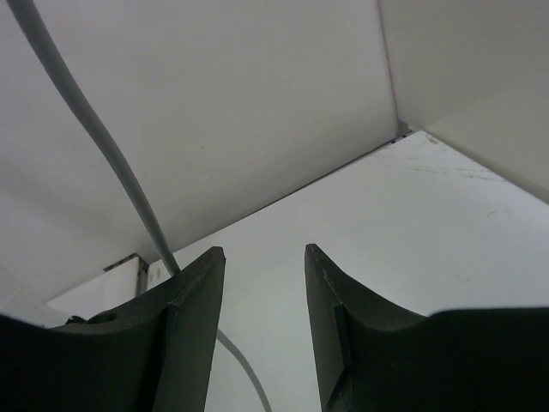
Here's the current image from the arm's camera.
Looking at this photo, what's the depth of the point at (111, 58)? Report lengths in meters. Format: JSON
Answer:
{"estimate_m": 0.609}
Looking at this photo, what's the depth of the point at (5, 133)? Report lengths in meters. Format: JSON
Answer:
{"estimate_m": 0.617}
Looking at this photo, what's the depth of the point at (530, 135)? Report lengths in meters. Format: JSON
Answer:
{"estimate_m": 0.485}
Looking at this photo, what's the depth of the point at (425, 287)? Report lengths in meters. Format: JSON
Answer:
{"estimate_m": 0.477}
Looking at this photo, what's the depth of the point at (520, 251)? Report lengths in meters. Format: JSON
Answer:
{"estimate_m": 0.464}
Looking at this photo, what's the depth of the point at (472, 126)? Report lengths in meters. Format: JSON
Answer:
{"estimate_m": 0.600}
